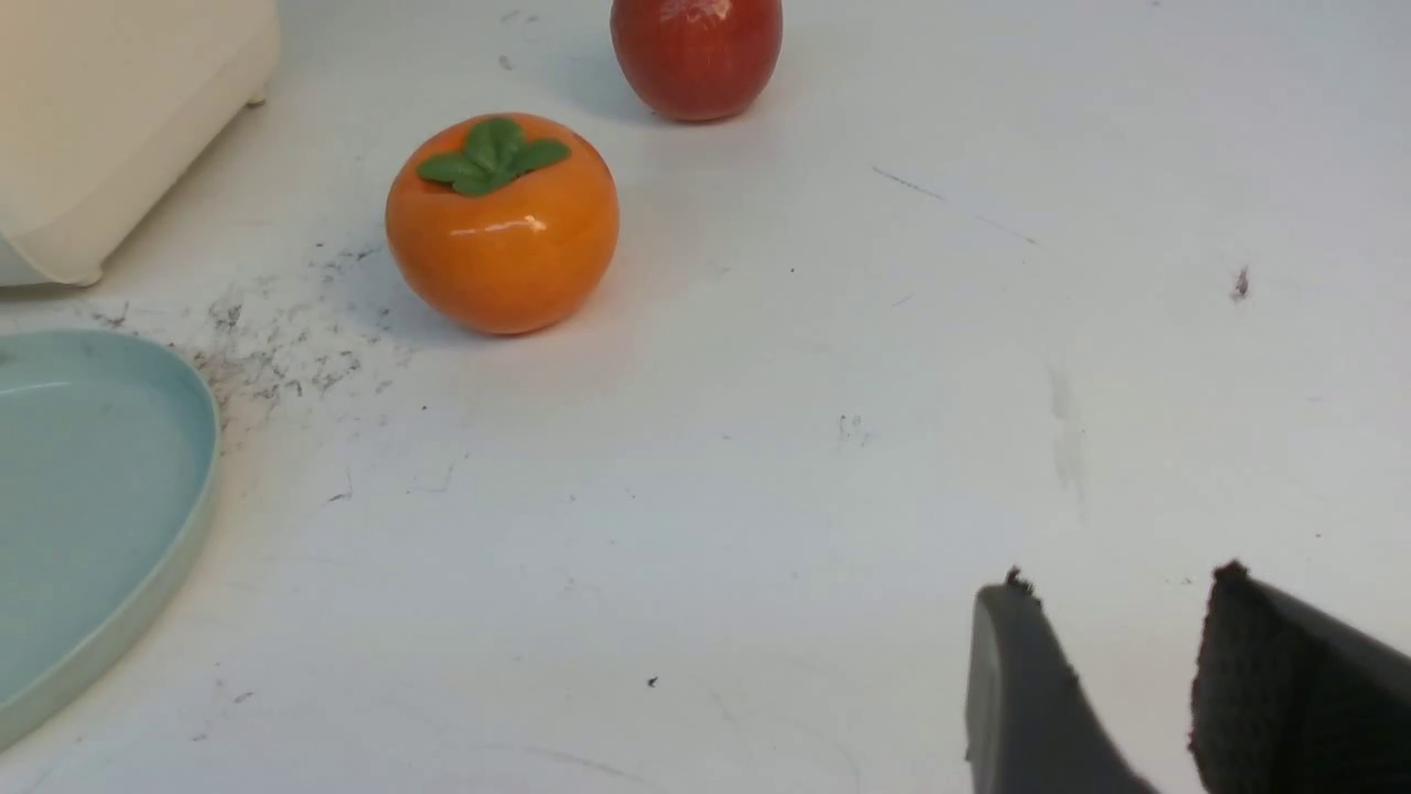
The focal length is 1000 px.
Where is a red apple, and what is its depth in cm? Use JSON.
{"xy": [698, 45], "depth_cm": 44.6}
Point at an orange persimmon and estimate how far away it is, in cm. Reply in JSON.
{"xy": [502, 200], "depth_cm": 33.7}
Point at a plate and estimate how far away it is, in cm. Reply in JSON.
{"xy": [110, 426], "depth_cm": 35.1}
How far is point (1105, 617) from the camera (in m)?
0.262
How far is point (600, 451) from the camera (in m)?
0.324
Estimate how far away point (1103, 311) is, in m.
0.355
